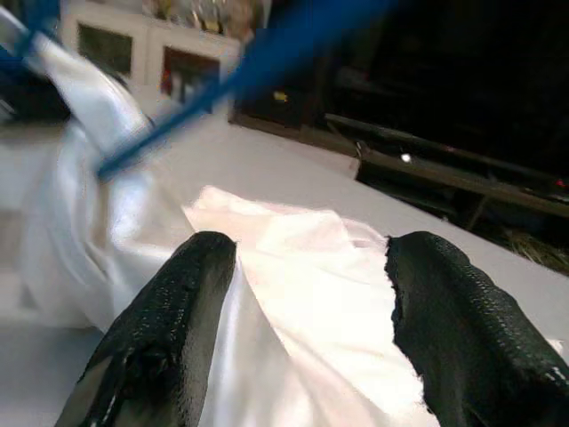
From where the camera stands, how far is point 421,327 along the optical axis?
79 mm

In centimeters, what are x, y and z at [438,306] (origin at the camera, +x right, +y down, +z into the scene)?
(3.2, 2.0, 7.4)

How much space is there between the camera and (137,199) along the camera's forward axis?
5.97 inches

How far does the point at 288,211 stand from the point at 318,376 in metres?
0.273

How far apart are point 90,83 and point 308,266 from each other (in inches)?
11.81

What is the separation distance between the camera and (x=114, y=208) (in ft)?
0.494

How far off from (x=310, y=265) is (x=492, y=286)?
13.31 inches

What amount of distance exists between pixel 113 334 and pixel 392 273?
0.071 meters

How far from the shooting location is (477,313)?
6.4 cm

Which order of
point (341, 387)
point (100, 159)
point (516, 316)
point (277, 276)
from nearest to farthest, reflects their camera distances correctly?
point (516, 316)
point (100, 159)
point (341, 387)
point (277, 276)

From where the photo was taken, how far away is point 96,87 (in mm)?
145

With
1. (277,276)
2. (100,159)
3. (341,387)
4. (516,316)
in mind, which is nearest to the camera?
(516,316)

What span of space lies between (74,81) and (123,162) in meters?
0.038

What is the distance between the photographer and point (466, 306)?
0.217ft

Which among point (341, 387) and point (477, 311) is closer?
point (477, 311)

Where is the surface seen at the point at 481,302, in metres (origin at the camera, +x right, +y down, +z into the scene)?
(0.036, 0.017, 0.065)

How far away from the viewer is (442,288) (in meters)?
0.074

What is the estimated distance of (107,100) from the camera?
14.4 centimetres

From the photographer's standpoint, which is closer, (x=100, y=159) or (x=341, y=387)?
(x=100, y=159)

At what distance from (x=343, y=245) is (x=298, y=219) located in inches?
2.86

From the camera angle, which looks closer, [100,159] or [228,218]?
[100,159]

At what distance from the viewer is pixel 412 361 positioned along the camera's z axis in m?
0.082

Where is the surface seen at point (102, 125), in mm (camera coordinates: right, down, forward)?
(-73, -34, 145)
